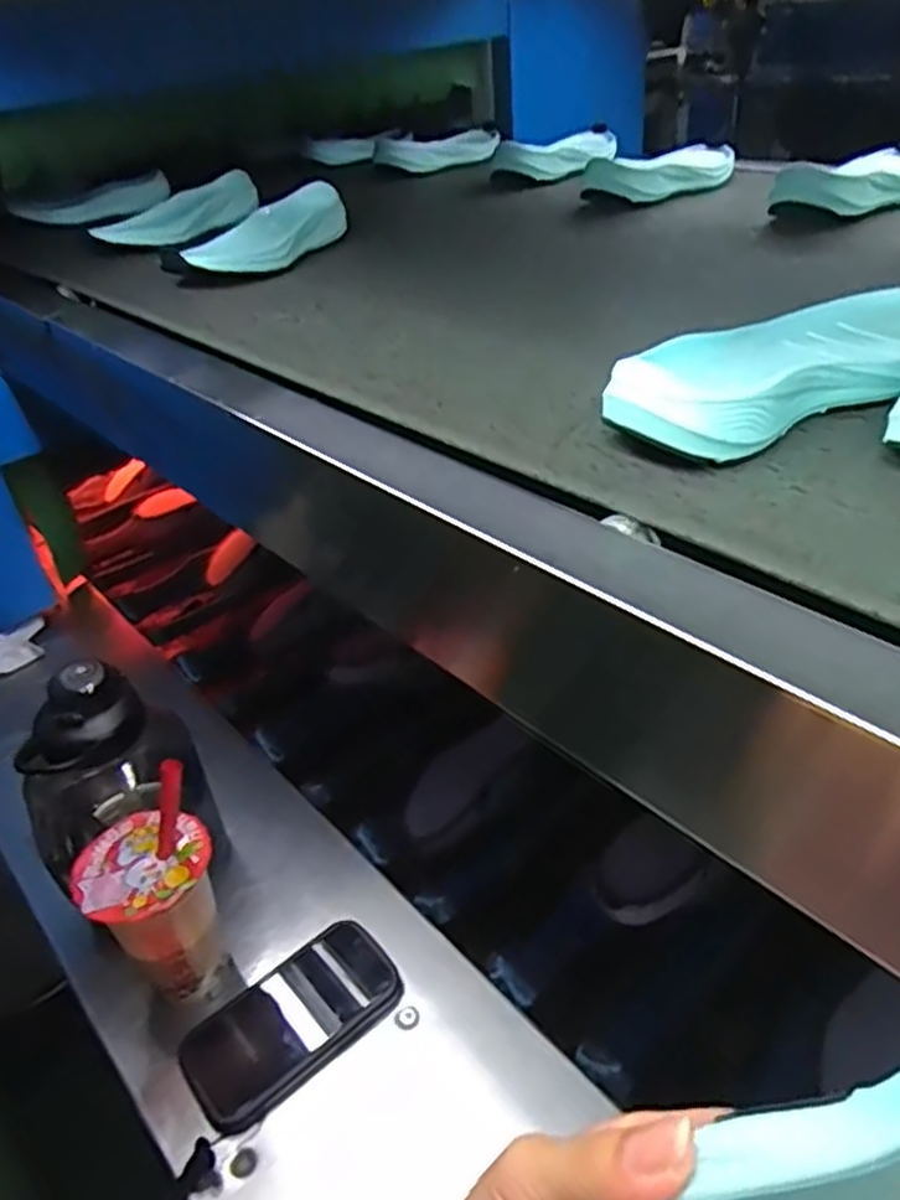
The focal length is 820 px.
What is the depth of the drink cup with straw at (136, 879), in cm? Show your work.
Opposite edges: (168, 759), (168, 996)
Actual size ≈ 17.2 cm
Size in the image = 996 - 759 = 237 px
Depth = focal length * actual size / size in the image = 820 * 17.2 / 237 = 59.5 cm
